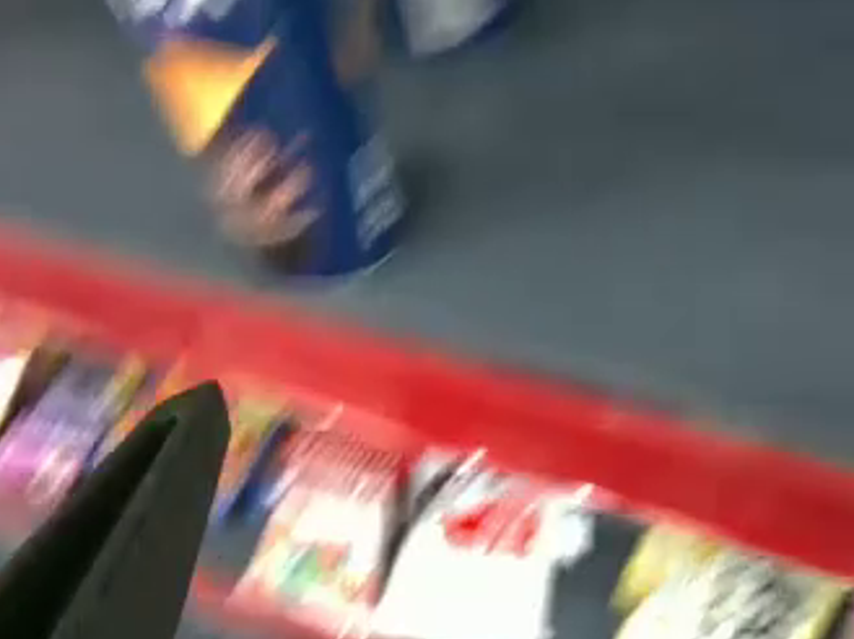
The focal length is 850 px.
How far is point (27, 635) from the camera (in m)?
0.08
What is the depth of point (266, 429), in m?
0.79
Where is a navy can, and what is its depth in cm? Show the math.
Pixel: (450, 24)
Edges: (385, 16), (510, 16)
Span in the image = 510 - 385 = 125 px
Real span: about 6.1 cm
Distance from the camera = focal length * real span / span in the image = 850 * 6.1 / 125 = 41.5 cm
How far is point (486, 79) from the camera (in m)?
0.40
